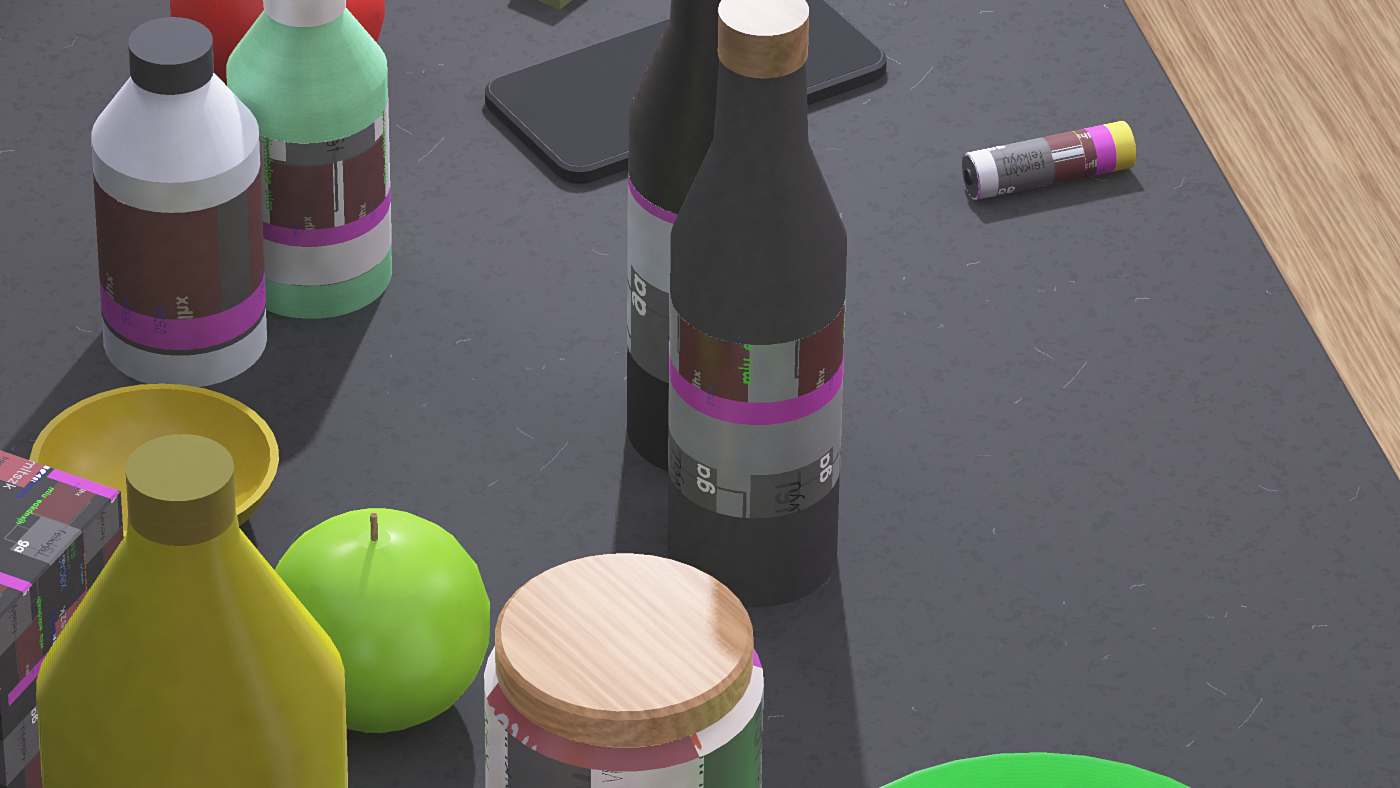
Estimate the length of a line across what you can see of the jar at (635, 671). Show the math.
True size ~ 8.8 cm
Edge pixels: (485, 671), (762, 671)
Apparent size = 762 - 485 = 277 px
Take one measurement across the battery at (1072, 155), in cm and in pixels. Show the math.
True size ~ 6.8 cm
Edge pixels: (963, 178), (1134, 142)
Apparent size = sqrt((1134 - 963)**2 + (178 - 142)**2) = 175 px
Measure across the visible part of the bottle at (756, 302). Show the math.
True size ~ 5.9 cm
Edge pixels: (670, 301), (844, 304)
Apparent size = sqrt((844 - 670)**2 + (304 - 301)**2) = 174 px
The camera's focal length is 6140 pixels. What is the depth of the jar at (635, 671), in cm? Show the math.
Depth = focal length * true size / apparent size = 6140 * 8.8 / 277 = 195.1 cm
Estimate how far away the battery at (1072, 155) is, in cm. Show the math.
Depth = focal length * true size / apparent size = 6140 * 6.8 / 175 = 238.6 cm
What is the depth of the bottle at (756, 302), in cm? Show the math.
Depth = focal length * true size / apparent size = 6140 * 5.9 / 174 = 208.2 cm
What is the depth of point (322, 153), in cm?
222.9
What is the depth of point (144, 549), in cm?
170.4
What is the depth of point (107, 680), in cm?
171.6
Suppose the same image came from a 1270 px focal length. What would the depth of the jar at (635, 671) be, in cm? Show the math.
Depth = focal length * true size / apparent size = 1270 * 8.8 / 277 = 40.3 cm
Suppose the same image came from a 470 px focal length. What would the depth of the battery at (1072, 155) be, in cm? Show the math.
Depth = focal length * true size / apparent size = 470 * 6.8 / 175 = 18.3 cm
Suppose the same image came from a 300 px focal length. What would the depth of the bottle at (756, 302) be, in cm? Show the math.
Depth = focal length * true size / apparent size = 300 * 5.9 / 174 = 10.2 cm
